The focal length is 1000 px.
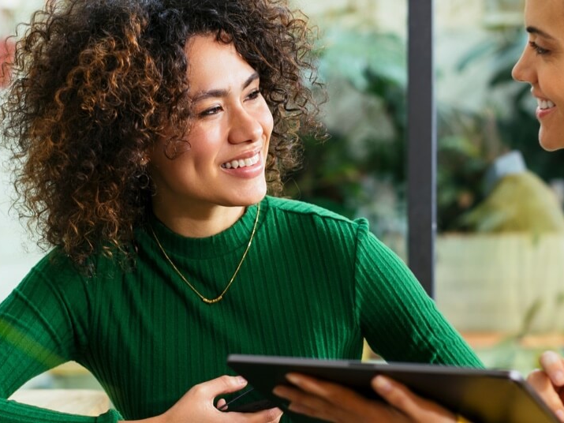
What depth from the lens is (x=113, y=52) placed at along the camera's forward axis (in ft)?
4.74

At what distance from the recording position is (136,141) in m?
1.45

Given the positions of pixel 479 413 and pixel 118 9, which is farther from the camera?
pixel 118 9

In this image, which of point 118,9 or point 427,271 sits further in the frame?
point 427,271

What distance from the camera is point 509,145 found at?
3.01m

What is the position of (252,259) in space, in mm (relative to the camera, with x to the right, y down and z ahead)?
(-46, 73, 1526)

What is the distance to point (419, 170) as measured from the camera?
253 centimetres

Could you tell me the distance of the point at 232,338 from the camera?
1500mm

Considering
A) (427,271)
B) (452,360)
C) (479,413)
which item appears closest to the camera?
(479,413)

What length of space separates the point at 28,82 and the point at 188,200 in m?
0.33

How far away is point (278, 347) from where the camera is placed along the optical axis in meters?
1.50

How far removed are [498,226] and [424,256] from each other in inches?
23.5

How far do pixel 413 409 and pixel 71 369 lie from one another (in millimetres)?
1971

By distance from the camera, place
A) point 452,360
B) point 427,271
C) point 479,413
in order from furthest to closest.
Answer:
point 427,271 > point 452,360 > point 479,413

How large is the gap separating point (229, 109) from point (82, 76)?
0.75 ft

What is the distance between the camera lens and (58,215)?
1.55 metres

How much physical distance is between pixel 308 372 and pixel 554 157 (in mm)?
2078

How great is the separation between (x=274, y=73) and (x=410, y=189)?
101 cm

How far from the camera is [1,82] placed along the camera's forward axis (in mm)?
1719

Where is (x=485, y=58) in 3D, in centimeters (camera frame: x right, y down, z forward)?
(61, -46, 301)

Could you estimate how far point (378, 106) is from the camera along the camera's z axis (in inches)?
117

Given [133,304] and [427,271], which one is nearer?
[133,304]

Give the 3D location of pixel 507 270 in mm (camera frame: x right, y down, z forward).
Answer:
(695, 181, 3079)
